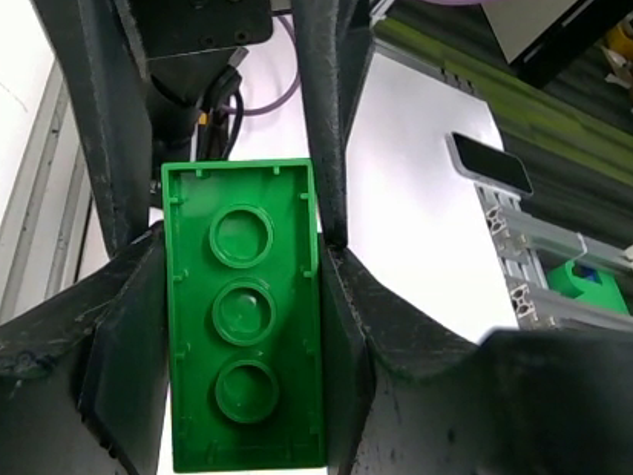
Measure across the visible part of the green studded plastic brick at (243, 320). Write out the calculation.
Physical span: about 6.3 cm
Opposite edges: (238, 162), (249, 467)
Apparent span = sqrt((249 - 238)^2 + (467 - 162)^2) = 305 px
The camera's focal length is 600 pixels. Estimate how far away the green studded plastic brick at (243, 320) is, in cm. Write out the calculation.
Distance from the camera = focal length * physical span / apparent span = 600 * 6.3 / 305 = 12.4 cm
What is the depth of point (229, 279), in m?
0.13
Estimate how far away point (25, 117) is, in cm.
53.6
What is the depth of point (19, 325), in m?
0.09
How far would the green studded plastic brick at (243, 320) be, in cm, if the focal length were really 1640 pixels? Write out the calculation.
Distance from the camera = focal length * physical span / apparent span = 1640 * 6.3 / 305 = 33.9 cm
